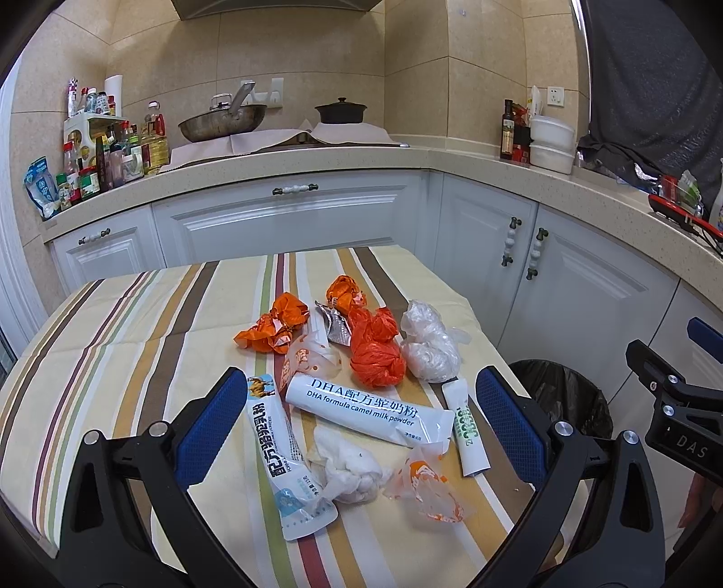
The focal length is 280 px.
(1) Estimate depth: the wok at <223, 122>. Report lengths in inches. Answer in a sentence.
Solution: From where the picture was taken, the wok at <223, 122> is about 25.4 in away.
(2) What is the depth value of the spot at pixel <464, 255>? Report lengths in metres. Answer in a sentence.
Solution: In this image, the depth of the spot at pixel <464, 255> is roughly 0.746 m.
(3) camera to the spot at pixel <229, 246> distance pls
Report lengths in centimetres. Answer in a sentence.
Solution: The distance from the camera to the spot at pixel <229, 246> is 67.5 cm.
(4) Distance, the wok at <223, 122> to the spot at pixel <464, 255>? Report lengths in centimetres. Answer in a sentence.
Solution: The wok at <223, 122> and the spot at pixel <464, 255> are 81.7 cm apart.
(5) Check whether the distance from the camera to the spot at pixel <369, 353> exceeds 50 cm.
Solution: no
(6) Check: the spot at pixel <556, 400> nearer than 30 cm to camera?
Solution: no
